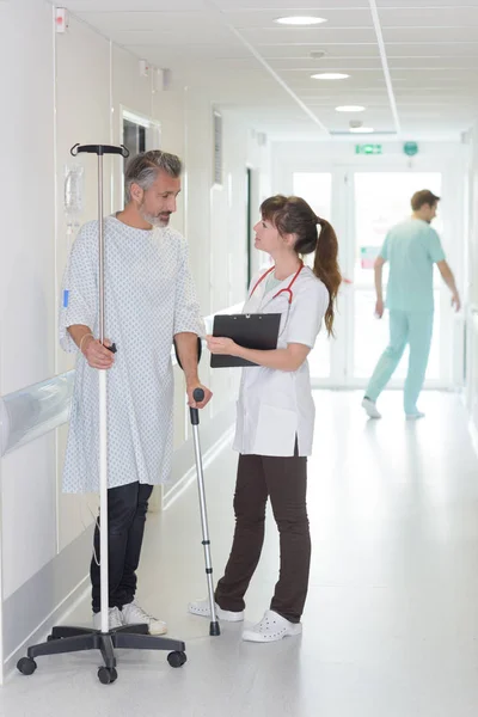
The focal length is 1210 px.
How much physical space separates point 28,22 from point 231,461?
452cm

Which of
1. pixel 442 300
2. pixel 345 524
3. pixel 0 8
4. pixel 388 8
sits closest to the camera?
pixel 0 8

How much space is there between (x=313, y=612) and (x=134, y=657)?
2.82ft

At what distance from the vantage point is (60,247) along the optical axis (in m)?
4.54

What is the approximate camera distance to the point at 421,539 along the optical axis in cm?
593

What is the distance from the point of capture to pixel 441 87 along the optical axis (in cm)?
725

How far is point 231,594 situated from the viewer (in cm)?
464

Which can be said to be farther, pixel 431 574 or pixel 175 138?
pixel 175 138

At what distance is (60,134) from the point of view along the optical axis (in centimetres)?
453

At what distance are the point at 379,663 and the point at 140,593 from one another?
48.1 inches

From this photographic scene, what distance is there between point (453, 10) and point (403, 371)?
774 cm

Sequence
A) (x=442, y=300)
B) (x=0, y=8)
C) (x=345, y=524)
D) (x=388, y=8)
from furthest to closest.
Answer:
(x=442, y=300) > (x=345, y=524) > (x=388, y=8) > (x=0, y=8)

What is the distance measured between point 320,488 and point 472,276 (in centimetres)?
339

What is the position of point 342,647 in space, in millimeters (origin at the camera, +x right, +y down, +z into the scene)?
(370, 1032, 4320)

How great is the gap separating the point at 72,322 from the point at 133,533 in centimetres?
84

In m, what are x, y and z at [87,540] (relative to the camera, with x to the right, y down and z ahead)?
(-0.63, 0.77, 5.07)

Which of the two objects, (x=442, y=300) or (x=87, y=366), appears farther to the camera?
(x=442, y=300)

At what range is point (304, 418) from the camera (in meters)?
4.30

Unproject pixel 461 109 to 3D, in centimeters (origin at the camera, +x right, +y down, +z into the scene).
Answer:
(161, -180, 870)

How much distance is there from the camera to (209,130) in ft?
26.7

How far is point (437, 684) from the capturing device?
3.95 metres

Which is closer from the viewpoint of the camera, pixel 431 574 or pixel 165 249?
pixel 165 249

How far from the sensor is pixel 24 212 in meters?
4.08
